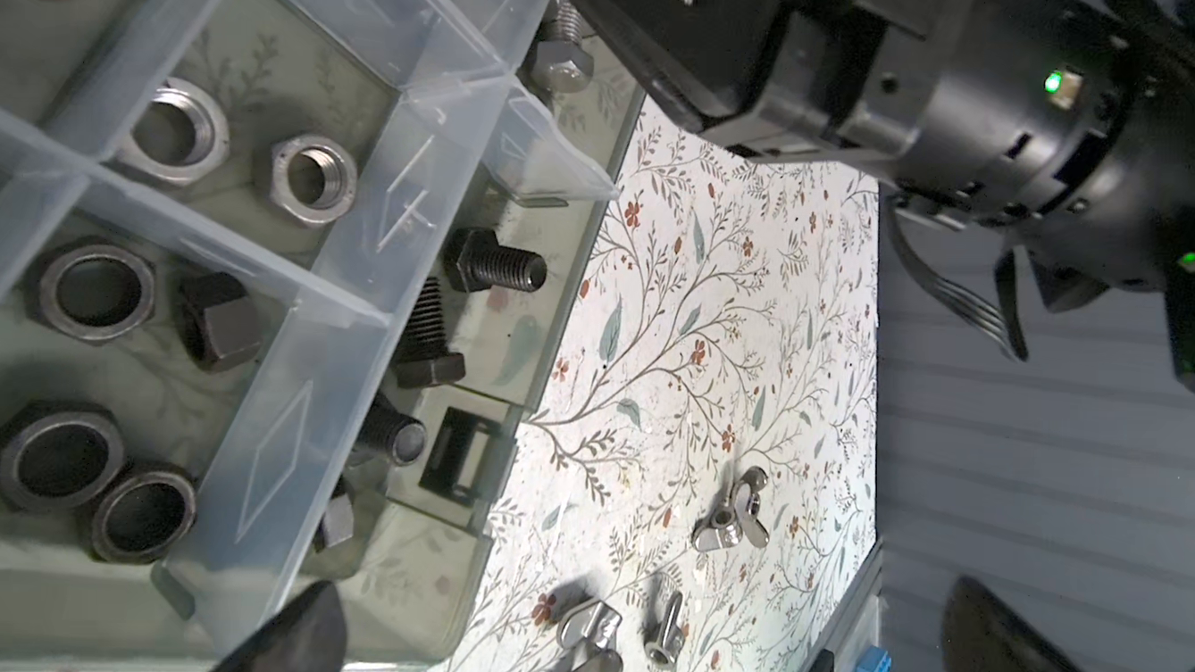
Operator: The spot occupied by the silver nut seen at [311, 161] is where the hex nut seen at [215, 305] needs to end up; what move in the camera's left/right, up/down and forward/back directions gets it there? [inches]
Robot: right 0.2 inches, up 1.5 inches and forward 1.4 inches
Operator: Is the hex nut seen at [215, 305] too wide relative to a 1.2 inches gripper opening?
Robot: no
